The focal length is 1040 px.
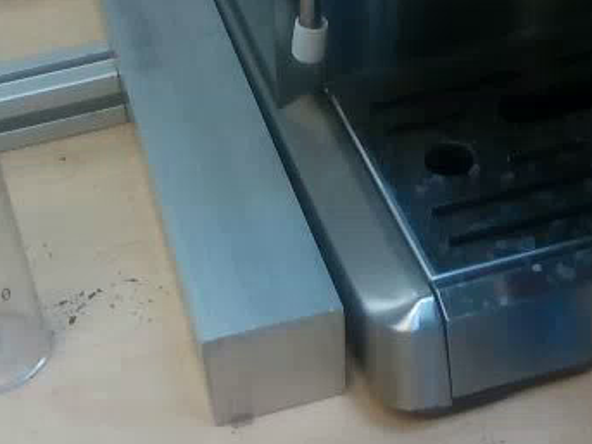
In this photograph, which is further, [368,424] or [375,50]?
[375,50]

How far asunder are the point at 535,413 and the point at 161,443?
138 mm

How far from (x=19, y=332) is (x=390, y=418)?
142mm

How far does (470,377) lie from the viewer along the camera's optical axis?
14.48 inches

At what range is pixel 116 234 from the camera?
1.507 ft

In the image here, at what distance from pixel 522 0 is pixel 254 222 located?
14.6 cm

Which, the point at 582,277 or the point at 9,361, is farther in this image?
the point at 9,361

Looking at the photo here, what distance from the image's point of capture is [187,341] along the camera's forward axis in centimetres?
41.5

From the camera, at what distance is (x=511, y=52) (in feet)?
1.448

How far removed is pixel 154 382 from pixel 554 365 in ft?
0.491

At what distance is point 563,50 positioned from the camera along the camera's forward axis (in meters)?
0.440

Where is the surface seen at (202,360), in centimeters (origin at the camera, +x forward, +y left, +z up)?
(35.7, 3.2, -4.8)

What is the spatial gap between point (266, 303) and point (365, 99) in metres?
0.107

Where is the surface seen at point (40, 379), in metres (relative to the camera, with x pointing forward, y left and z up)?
(0.405, 0.101, -0.062)

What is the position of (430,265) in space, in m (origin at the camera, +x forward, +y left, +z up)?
(0.362, -0.046, -0.015)

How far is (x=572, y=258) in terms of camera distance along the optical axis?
364 millimetres

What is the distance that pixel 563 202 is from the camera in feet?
1.247

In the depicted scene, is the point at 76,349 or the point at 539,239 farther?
the point at 76,349

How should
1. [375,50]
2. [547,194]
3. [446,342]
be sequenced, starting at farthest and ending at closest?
1. [375,50]
2. [547,194]
3. [446,342]

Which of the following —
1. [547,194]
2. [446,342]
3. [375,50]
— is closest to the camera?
[446,342]

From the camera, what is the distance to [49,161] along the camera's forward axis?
1.622ft

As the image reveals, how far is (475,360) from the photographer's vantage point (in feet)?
1.192

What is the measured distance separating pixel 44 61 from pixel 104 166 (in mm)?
57
